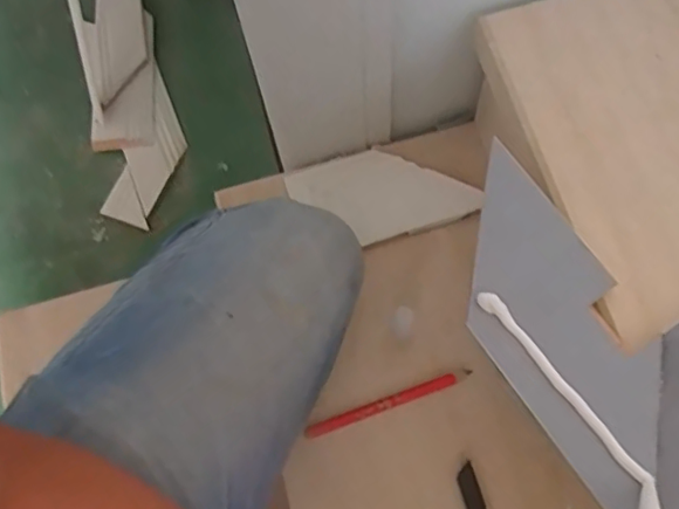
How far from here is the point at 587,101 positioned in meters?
0.500

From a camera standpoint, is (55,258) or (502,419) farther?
(55,258)

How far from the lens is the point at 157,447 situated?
1.378ft

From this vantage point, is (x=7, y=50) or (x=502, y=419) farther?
(x=7, y=50)

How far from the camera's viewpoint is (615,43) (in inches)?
20.19

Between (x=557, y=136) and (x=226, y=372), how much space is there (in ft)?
0.956

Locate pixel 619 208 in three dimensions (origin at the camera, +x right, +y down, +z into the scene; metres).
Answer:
(0.199, -0.032, 0.472)

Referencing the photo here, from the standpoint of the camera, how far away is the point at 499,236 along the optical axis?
1.494 ft

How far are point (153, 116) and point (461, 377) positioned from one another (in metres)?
0.741

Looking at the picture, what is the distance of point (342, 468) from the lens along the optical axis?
588 millimetres

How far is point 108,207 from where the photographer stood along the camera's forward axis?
1069 millimetres

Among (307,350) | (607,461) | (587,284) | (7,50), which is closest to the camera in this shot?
(607,461)

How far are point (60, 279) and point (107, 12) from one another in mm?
489

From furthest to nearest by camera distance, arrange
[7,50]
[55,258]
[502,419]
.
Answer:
[7,50], [55,258], [502,419]

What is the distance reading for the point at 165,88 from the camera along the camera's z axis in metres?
1.133

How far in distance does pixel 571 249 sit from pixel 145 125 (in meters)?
0.831

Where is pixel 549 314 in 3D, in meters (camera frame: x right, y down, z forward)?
(0.138, 0.039, 0.440)

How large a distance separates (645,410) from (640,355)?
3.5 cm

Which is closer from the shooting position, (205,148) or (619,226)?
(619,226)

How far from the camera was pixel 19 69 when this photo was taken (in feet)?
3.748

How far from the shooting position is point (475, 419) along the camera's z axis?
1.965 feet

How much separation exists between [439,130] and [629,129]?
23.5cm

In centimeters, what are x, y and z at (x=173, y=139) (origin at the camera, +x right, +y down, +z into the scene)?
(-27.2, -18.9, 109.9)
